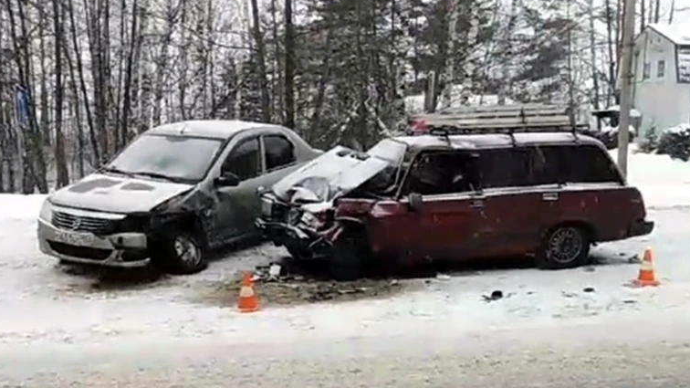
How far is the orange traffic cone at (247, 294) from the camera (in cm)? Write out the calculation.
Edge pixels: (248, 271), (248, 312)
Real span ~ 41.6 cm
Span in pixels = 312 - 271 = 41 px
Focal length ~ 810 px
Depth = focal length * real span / span in pixels = 810 * 41.6 / 41 = 821.9 cm
